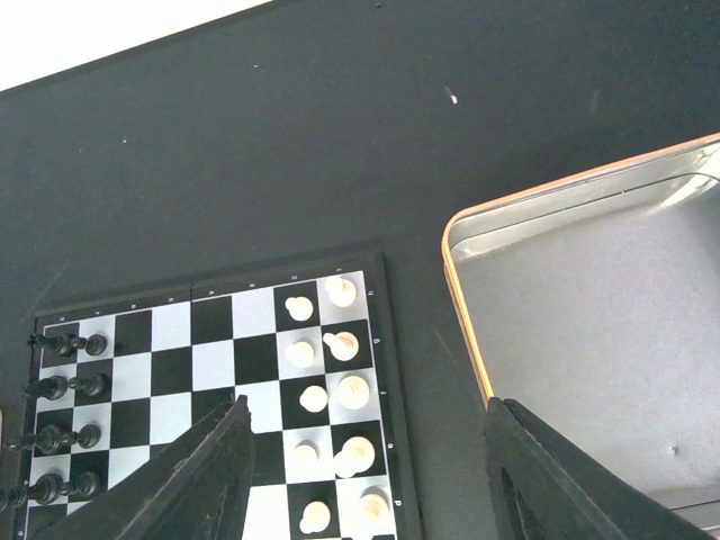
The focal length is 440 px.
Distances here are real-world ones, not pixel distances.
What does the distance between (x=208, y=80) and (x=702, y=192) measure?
1.275ft

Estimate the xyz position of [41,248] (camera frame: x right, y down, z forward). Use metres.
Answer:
(-0.276, -0.020, 0.382)

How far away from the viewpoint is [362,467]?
0.836ft

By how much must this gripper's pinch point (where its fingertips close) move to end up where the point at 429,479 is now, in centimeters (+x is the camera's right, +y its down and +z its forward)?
(4.2, 9.4, 17.1)

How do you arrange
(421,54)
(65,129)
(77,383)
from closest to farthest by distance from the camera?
(77,383) < (421,54) < (65,129)

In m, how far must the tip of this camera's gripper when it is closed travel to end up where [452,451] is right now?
0.198

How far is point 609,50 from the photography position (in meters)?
0.317

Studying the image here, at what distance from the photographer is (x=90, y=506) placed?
55 millimetres

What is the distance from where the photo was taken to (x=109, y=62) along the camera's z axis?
0.426 m

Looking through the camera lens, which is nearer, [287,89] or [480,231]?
[480,231]

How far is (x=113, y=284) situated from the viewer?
35.5 centimetres

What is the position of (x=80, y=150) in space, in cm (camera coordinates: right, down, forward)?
(-25.5, -11.2, 40.4)

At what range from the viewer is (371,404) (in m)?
0.271

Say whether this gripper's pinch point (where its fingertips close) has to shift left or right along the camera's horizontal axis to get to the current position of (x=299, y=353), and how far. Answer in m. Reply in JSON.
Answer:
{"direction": "left", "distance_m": 0.039}

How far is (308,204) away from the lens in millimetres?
335

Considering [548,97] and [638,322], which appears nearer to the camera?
[638,322]

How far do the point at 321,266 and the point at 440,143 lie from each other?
0.127 m

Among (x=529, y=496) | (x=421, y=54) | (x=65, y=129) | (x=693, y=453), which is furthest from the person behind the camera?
(x=65, y=129)

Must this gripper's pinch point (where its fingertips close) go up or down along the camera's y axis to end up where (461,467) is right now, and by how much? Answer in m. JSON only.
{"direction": "down", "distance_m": 0.085}

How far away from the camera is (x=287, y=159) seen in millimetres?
350

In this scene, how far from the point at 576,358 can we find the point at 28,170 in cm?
49.0

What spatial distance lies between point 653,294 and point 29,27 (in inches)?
22.38

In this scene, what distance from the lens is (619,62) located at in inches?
12.32

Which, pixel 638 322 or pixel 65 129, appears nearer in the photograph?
pixel 638 322

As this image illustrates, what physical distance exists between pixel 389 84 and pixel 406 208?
108mm

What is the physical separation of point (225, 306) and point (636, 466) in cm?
27.2

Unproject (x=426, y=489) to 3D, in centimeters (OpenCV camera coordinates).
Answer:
(4.3, 13.3, 26.6)
